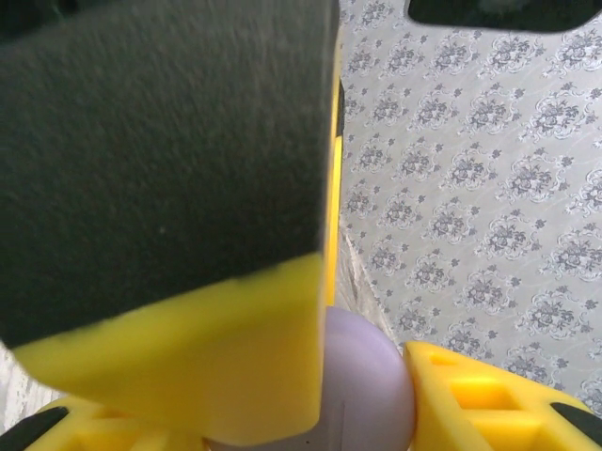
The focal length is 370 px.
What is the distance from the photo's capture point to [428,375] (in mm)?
72

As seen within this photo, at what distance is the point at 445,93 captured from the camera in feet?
1.922

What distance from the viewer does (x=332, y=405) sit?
7.2 centimetres

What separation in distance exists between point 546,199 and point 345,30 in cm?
47.8

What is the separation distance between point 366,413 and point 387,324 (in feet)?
1.969

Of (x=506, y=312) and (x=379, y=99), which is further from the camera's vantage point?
(x=379, y=99)

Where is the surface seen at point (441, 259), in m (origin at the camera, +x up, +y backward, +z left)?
(-0.054, -0.589, -0.224)

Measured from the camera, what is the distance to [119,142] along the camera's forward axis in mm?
44

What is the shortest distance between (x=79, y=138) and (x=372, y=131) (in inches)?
26.33

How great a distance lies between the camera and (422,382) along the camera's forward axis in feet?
0.229

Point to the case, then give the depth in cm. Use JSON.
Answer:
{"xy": [376, 389], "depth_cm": 7.2}

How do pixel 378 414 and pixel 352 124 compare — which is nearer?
pixel 378 414

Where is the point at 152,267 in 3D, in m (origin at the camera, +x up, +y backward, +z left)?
(-0.006, -0.049, 0.020)

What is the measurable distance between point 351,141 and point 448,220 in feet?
0.783

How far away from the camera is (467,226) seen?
56.3 cm

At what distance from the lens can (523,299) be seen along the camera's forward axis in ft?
1.684

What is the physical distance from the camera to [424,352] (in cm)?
8.4
